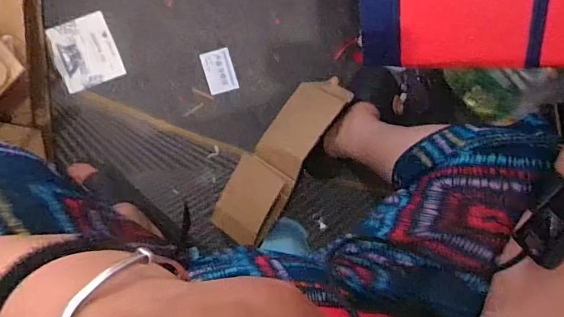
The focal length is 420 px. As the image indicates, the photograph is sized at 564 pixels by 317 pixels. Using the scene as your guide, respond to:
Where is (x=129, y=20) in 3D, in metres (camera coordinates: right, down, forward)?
(-0.259, -0.235, 0.704)

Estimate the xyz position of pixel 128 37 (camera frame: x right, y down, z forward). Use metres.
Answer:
(-0.260, -0.205, 0.703)

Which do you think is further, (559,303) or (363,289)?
(363,289)

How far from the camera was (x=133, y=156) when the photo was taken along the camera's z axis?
72.5cm

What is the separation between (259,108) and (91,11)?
323 mm

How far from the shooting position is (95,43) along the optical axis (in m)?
0.697

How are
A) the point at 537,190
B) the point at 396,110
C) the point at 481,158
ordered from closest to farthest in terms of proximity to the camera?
the point at 537,190
the point at 481,158
the point at 396,110

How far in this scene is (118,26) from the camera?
701 millimetres

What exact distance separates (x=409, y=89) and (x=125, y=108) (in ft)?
1.603

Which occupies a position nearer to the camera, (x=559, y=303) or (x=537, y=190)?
(x=559, y=303)

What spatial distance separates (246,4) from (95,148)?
0.360m

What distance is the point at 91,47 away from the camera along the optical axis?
69.9 centimetres

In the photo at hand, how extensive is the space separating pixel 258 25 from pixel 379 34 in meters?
0.451

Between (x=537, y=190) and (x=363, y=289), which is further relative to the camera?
(x=363, y=289)

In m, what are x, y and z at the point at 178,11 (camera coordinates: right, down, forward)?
(-0.177, -0.252, 0.709)

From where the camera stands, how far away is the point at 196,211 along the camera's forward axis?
73.6cm

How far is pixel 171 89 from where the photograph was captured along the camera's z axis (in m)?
0.719

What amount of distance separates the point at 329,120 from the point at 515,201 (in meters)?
0.362

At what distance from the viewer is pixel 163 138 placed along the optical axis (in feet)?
2.393

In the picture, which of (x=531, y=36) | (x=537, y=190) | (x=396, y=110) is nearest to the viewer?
(x=531, y=36)

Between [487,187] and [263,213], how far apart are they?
1.203 ft

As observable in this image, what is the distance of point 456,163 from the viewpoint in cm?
40.8

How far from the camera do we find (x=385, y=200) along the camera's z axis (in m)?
0.472
